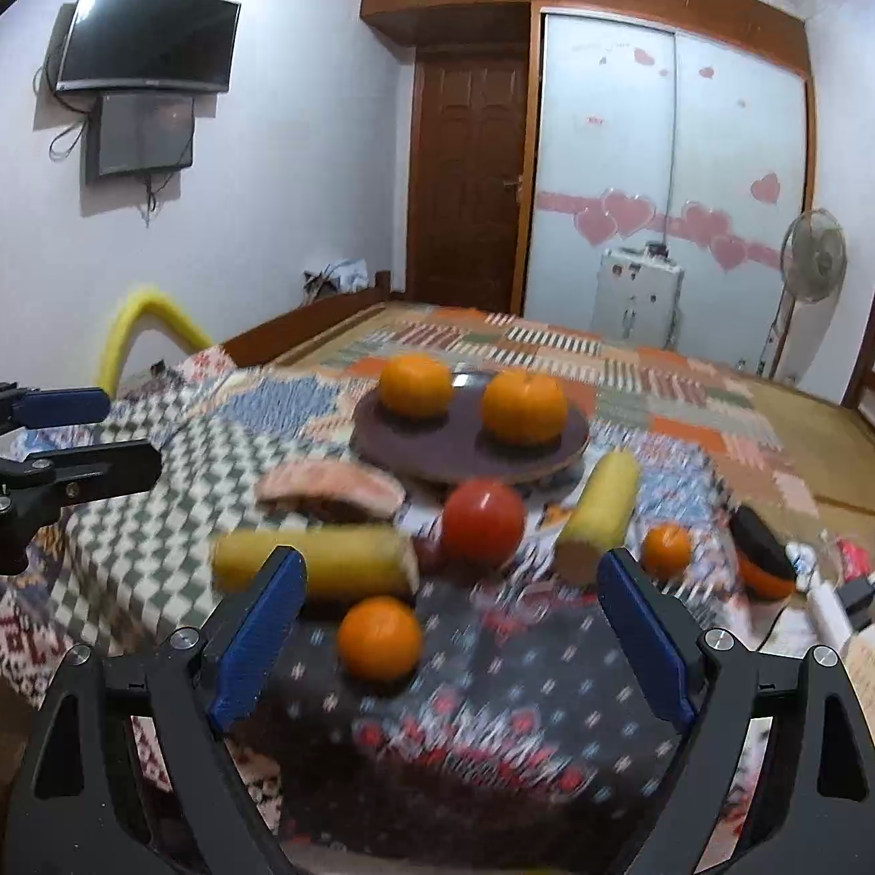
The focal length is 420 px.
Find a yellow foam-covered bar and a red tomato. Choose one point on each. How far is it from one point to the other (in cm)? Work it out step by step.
Yellow foam-covered bar: pixel (148, 302), depth ≈ 105.2 cm
Red tomato: pixel (484, 521), depth ≈ 21.3 cm
Gap in the image plane ≈ 113.4 cm
Depth gap = 105.2 − 21.3 = 83.9 cm
Total distance = √(gap in the image plane² + depth gap²) = √(113.4² + 83.9²) = 141.1 cm
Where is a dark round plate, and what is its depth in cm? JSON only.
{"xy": [462, 447], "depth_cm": 33.0}
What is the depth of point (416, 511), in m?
0.274
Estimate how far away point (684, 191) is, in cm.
154.1
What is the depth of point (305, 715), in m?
0.150
